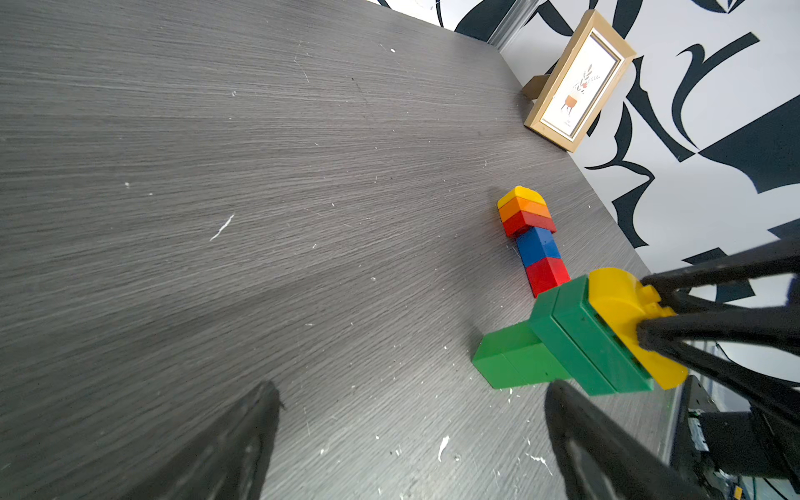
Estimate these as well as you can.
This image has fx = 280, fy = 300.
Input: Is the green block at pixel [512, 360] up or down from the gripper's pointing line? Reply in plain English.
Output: In the gripper's frame, pointing straight at the green block at pixel [512, 360] requires the gripper to move down.
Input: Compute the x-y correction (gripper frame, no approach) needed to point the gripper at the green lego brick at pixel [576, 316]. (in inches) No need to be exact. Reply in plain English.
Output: Aligning the claw with the green lego brick at pixel [576, 316] in the tool frame takes 4 in right and 1 in down.
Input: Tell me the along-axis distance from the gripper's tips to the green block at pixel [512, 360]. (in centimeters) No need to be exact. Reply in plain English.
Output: The fingertips would draw level with the green block at pixel [512, 360] after a forward move of 9 cm.
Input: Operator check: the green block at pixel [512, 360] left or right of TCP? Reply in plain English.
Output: Relative to my fingers, the green block at pixel [512, 360] is on my right.
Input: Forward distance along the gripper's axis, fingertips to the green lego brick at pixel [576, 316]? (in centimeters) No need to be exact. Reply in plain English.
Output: In the pointing direction, the distance still to close between the jaws and the green lego brick at pixel [576, 316] is 7 cm.
